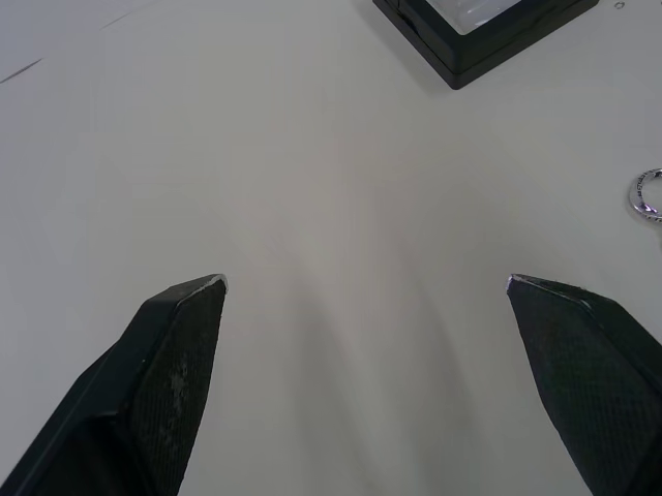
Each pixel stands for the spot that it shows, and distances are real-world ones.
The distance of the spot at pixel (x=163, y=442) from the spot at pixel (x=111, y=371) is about 1.4 centimeters.
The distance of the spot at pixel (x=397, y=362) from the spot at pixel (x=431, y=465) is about 3.3 centimeters.
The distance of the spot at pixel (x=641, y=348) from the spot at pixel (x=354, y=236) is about 10.8 centimeters.
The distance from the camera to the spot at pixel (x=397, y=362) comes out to 14.1 centimeters.
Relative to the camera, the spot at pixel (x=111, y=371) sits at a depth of 5.9 centimeters.
